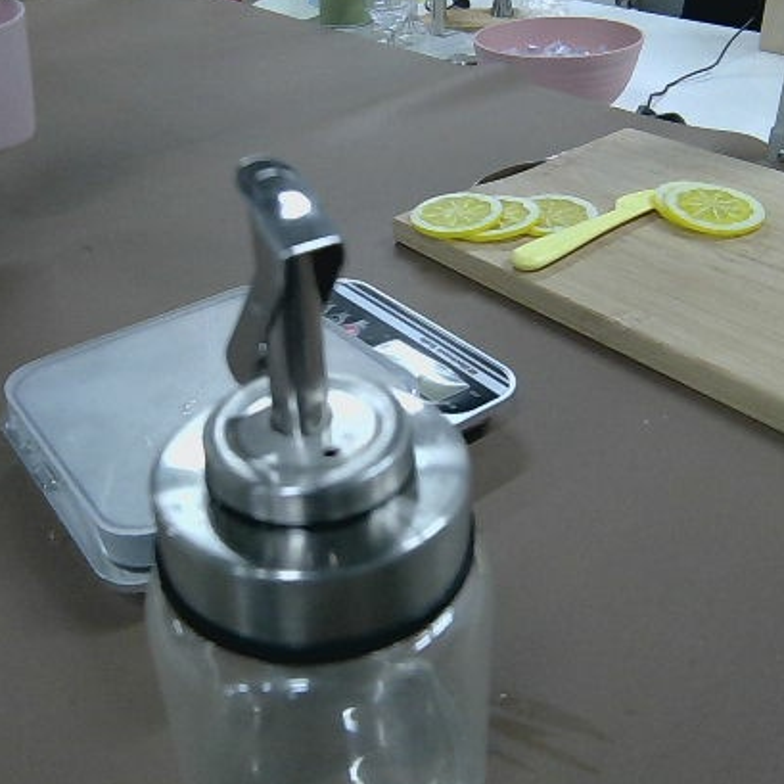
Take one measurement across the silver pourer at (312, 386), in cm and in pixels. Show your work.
Real span ≈ 6.8 cm
Opposite edges: (312, 194), (312, 658)
Apparent span = 658 - 194 = 464 px
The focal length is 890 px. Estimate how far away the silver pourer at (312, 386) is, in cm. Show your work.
Depth = focal length · real span / apparent span = 890 · 6.8 / 464 = 13.0 cm
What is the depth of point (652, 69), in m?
1.22
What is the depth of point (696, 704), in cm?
28.6
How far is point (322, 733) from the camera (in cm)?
14.1
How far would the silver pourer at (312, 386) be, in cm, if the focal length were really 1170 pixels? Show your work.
Depth = focal length · real span / apparent span = 1170 · 6.8 / 464 = 17.1 cm
